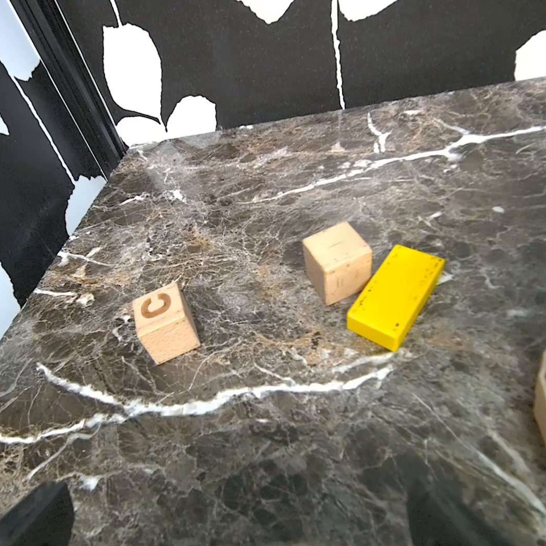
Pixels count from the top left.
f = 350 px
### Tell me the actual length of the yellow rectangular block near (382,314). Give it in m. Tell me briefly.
Maybe 0.058 m.

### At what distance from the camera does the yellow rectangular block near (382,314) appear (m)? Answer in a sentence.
The yellow rectangular block near (382,314) sits about 0.182 m away.

